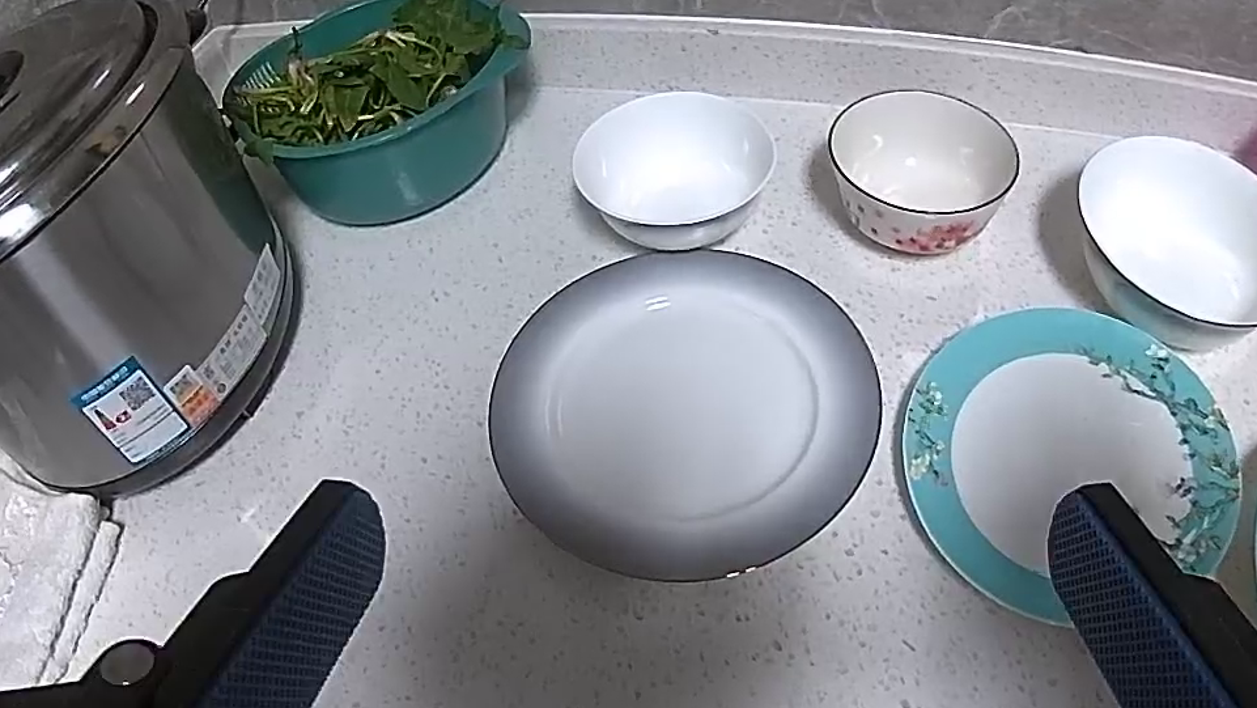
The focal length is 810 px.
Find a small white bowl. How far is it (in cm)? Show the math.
Position in the image: (672, 169)
Edge pixels: (573, 170), (772, 170)
Span in the image = 772 - 573 = 199 px
Actual span ≈ 11.3 cm
Depth = focal length × actual span / span in the image = 810 × 11.3 / 199 = 46.0 cm
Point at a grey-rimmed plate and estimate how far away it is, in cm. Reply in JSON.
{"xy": [686, 414], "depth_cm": 38.1}
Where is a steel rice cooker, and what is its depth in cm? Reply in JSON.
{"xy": [62, 261], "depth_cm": 25.2}
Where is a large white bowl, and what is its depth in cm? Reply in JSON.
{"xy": [1193, 244], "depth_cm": 44.5}
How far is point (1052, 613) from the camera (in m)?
0.292
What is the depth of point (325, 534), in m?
0.087
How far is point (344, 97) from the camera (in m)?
0.452
